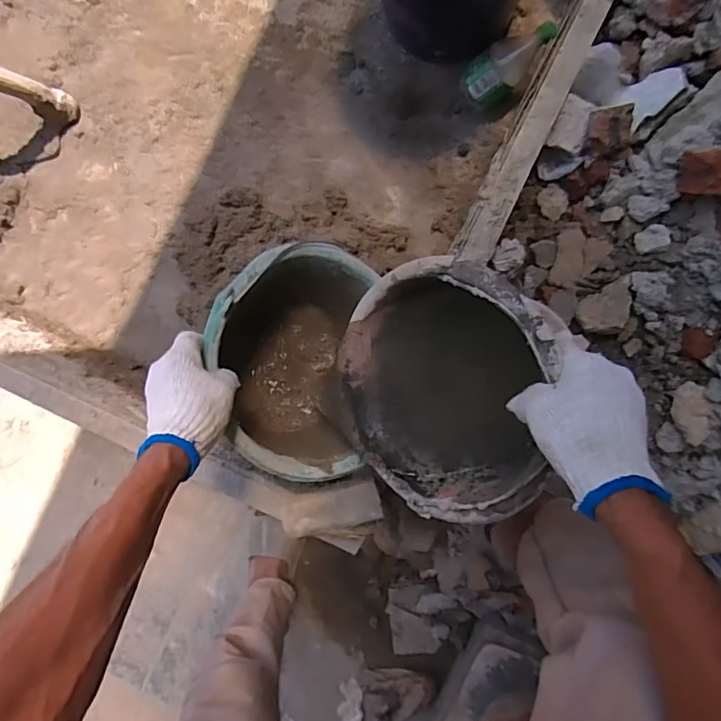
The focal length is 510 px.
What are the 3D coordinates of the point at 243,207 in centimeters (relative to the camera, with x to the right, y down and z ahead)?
(-23.8, -31.0, 103.1)

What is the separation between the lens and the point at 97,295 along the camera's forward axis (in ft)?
3.410

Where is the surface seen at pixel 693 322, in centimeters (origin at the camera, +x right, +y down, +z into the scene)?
(44.5, -5.1, 67.8)

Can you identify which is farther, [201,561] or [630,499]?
[201,561]

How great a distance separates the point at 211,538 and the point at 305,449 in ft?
1.623

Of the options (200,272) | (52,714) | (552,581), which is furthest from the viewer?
(200,272)

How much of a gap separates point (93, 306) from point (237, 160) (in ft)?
1.373

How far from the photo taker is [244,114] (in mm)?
1035

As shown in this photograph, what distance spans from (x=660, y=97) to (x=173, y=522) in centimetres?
113.4

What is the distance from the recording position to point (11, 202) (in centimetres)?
103.9

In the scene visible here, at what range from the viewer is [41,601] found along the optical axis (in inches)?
12.23

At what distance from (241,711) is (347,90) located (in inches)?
41.37

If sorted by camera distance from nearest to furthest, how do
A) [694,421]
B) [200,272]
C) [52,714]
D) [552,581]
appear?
[52,714] < [552,581] < [694,421] < [200,272]

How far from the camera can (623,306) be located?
2.310 feet

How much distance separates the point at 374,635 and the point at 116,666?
564 mm

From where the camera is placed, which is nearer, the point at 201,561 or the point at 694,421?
the point at 694,421

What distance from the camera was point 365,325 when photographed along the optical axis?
0.564 metres

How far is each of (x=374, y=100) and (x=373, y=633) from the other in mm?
1092

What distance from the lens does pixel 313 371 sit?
73.2 centimetres

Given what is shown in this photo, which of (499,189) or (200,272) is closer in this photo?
(499,189)

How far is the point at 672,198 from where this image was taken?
68.1 centimetres

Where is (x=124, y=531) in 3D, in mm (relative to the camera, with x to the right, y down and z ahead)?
(-170, 123, 366)

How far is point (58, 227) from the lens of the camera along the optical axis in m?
1.054
